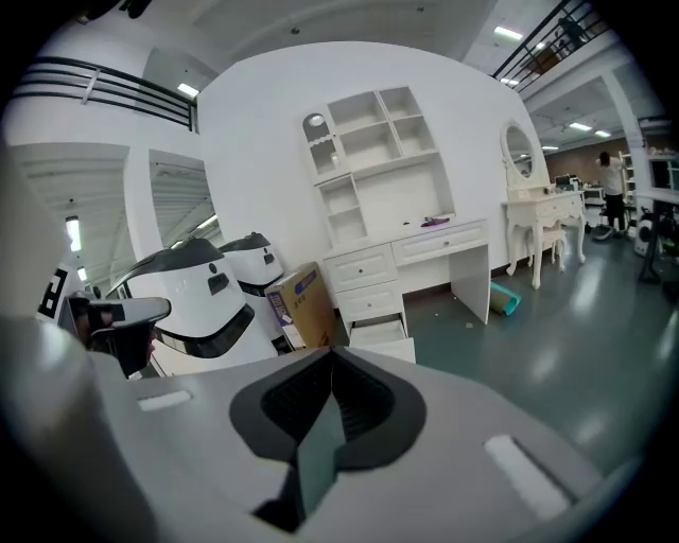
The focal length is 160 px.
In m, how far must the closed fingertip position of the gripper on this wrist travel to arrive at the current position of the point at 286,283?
0.919

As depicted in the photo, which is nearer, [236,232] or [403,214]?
[403,214]

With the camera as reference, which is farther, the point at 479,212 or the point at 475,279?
the point at 479,212

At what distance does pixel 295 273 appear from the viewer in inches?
45.72

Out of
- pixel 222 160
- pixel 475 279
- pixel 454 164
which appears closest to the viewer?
pixel 475 279

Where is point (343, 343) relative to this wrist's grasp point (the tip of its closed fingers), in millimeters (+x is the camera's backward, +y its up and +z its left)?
(-1149, -536, -45)

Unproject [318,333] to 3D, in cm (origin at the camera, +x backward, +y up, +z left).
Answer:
(-119.6, -48.2, 15.3)

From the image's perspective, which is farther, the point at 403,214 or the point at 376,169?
the point at 403,214

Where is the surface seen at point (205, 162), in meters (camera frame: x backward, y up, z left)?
(-1.491, 1.400, 1.717)

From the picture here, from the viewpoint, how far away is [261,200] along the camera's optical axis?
58.66 inches

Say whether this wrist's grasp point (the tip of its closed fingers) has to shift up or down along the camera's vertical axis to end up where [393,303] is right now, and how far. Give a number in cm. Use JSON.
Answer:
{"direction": "down", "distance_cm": 14.2}

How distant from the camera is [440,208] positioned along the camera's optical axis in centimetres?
124.5

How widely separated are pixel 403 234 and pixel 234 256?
44.82 inches

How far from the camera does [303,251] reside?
1.548m

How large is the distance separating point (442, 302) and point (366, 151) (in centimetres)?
153.4

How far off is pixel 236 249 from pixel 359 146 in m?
1.335

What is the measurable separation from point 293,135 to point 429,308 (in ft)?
6.780

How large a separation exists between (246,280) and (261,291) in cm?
13.9

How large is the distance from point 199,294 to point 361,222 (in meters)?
1.270

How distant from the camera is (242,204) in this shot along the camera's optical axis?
1.542 metres

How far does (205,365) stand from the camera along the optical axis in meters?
0.476

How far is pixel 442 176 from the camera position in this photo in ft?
3.380

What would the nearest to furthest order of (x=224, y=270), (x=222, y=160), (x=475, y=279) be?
1. (x=224, y=270)
2. (x=475, y=279)
3. (x=222, y=160)

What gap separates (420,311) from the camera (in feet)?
4.384

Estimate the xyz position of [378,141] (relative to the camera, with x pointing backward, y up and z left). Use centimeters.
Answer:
(-117.7, 114.2, -34.9)

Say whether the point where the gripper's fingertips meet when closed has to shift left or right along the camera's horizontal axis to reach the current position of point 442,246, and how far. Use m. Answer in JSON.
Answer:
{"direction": "right", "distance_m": 0.584}

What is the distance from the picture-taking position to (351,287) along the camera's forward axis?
3.067 ft
